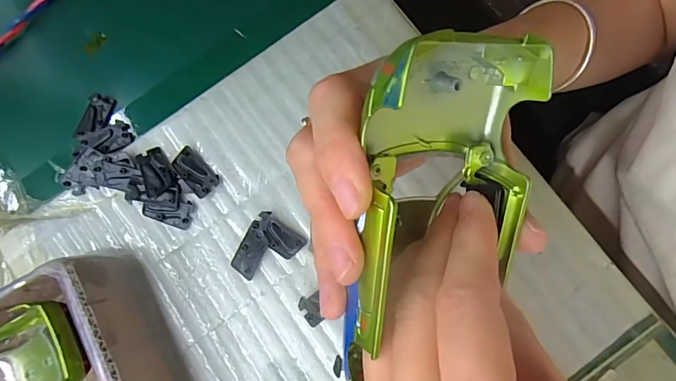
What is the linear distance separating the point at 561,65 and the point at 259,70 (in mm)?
193

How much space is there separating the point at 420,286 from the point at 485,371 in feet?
0.10

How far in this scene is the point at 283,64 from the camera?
10.82 inches

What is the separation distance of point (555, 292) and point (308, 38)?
0.736ft

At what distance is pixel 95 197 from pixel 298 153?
201mm

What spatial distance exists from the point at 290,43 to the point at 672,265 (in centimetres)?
26.3

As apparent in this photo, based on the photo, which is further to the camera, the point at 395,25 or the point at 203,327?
the point at 395,25

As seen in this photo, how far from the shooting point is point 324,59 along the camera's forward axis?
274mm

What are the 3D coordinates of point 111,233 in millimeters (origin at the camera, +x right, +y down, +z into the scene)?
(-146, 28, 262)

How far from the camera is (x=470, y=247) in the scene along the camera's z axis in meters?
0.12

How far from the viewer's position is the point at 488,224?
0.403 ft

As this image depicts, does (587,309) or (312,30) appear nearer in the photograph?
(587,309)

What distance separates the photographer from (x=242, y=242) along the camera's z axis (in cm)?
25.6

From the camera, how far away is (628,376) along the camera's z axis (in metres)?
0.23

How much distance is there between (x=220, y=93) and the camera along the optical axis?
0.27 metres

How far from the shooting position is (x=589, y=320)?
238 mm

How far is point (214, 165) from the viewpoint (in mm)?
264

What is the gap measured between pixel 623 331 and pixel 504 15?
1.859 ft

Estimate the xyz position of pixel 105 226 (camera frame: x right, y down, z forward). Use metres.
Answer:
(-0.151, 0.023, 0.264)

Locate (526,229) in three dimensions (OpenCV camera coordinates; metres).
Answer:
(0.061, 0.012, 0.130)
